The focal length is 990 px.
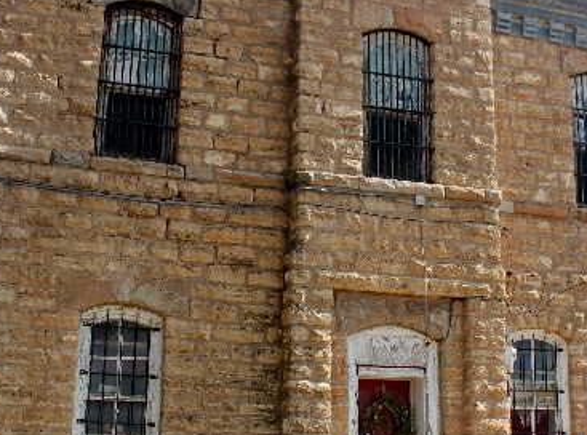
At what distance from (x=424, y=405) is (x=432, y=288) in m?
1.40

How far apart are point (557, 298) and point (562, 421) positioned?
5.29 ft

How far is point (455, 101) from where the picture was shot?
12613 millimetres

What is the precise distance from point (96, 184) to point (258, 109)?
216cm

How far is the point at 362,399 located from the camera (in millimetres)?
11762

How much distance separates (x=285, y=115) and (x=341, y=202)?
4.44ft

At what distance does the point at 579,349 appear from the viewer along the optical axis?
12885 millimetres

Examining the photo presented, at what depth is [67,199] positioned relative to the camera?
1134cm

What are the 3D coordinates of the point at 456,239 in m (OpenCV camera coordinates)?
(2.00, 0.26, 12.10)

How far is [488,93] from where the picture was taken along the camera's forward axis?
12.8 m

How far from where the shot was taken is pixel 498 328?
1199cm

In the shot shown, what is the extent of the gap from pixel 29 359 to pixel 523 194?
6.59 metres

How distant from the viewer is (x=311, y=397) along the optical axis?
11096 millimetres

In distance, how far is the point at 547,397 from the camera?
12.7m

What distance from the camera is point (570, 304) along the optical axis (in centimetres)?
1299

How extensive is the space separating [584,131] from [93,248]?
7.04 meters

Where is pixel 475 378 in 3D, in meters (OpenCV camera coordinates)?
(2.17, 1.92, 11.68)

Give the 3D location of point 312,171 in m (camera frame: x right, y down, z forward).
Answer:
(0.23, -0.54, 11.73)
